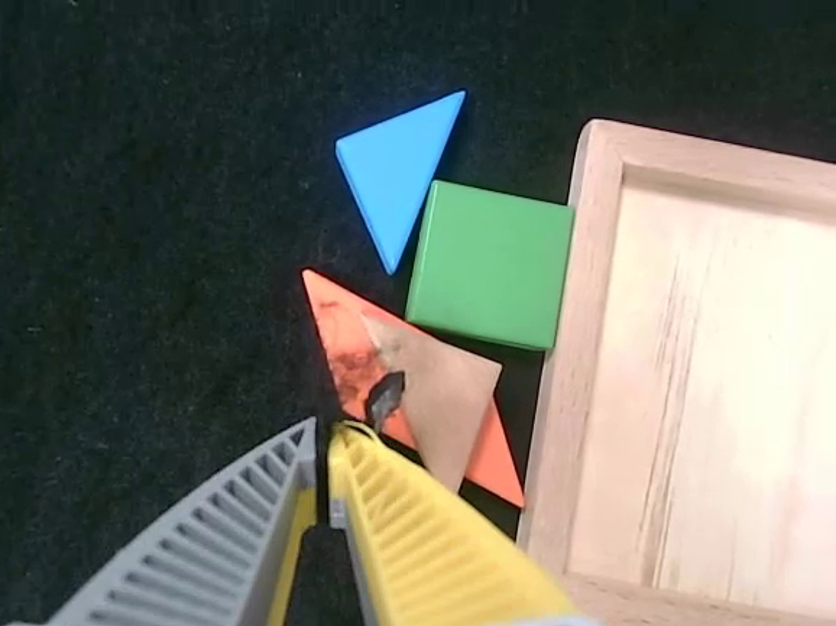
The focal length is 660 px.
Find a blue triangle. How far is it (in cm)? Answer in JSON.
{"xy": [395, 161], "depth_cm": 15.8}
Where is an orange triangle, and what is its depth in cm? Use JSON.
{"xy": [410, 398], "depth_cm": 14.4}
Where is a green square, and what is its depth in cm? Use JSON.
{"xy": [489, 263], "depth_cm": 15.4}
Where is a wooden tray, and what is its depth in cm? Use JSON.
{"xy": [561, 363], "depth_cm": 15.5}
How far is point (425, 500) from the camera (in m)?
0.109
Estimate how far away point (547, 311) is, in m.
0.154
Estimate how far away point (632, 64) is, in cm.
16.5
